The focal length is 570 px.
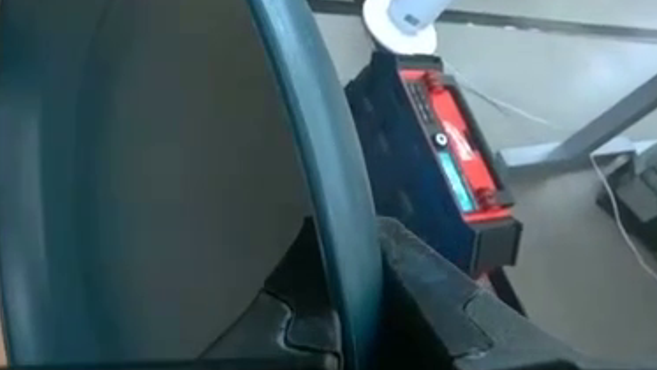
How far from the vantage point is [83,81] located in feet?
0.633

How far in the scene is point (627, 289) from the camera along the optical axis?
1830mm

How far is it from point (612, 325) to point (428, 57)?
101.4cm

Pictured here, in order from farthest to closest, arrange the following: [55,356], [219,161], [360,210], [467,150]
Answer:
[467,150] → [55,356] → [219,161] → [360,210]

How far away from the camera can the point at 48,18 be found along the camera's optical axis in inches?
7.48

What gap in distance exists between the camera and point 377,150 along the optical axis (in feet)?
4.278

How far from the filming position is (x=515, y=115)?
2.019 m

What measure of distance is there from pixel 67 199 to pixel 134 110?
58mm

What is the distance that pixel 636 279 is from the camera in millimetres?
1871

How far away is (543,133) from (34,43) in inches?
80.26

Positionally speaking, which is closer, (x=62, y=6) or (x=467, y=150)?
(x=62, y=6)

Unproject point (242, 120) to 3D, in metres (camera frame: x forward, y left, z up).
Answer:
(0.130, 0.020, 0.015)

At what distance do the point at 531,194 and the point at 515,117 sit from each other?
31.6 centimetres

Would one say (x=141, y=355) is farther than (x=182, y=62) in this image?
Yes

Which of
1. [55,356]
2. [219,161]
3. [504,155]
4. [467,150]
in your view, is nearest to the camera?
[219,161]

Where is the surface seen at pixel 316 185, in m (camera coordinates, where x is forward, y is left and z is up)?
(0.079, 0.002, 0.000)

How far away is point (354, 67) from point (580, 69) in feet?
3.858

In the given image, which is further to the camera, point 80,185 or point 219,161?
point 80,185

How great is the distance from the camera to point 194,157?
0.151 meters

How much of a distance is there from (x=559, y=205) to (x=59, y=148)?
1.883m

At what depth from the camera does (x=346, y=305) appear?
0.076 meters

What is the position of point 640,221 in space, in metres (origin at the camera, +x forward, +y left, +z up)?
(1.922, -1.036, -0.118)

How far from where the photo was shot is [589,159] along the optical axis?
2063 millimetres
